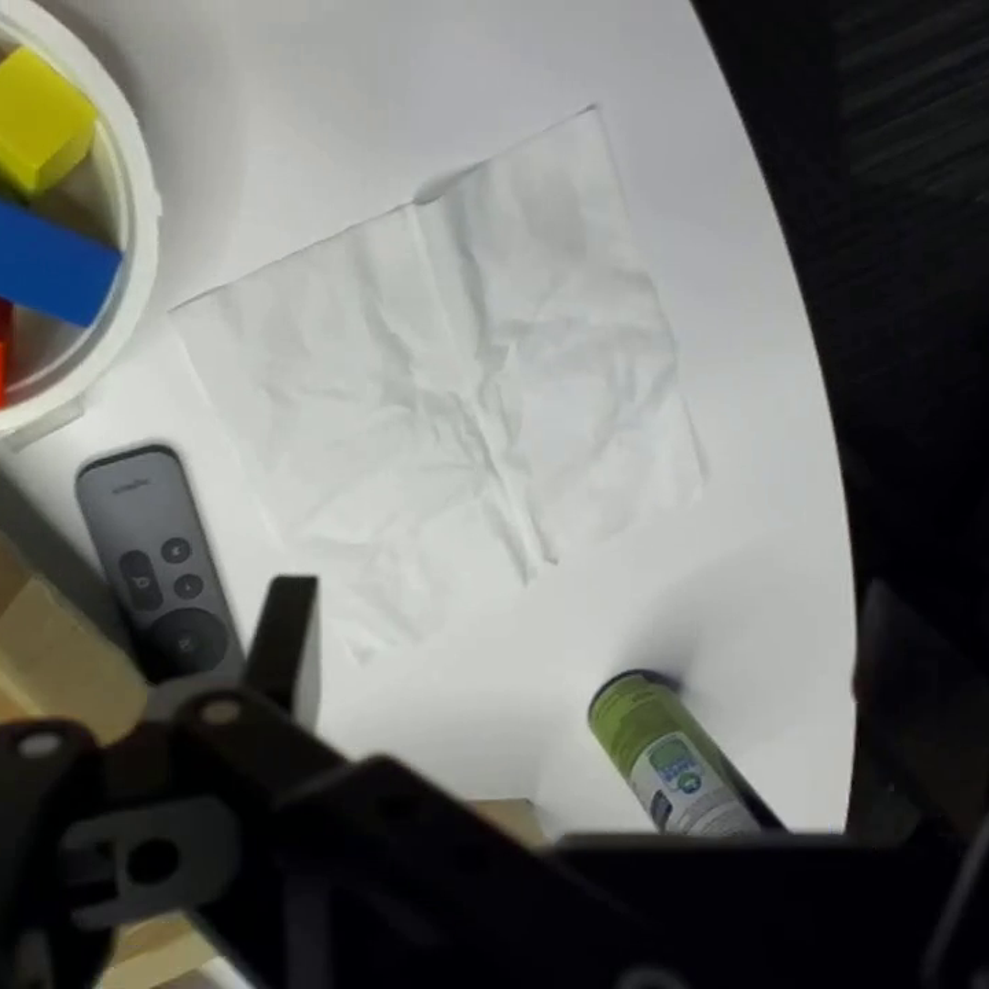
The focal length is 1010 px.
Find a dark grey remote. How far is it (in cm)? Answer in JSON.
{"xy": [135, 496], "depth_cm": 44.0}
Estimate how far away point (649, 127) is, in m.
0.435
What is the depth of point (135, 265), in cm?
35.0
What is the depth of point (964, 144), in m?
1.273
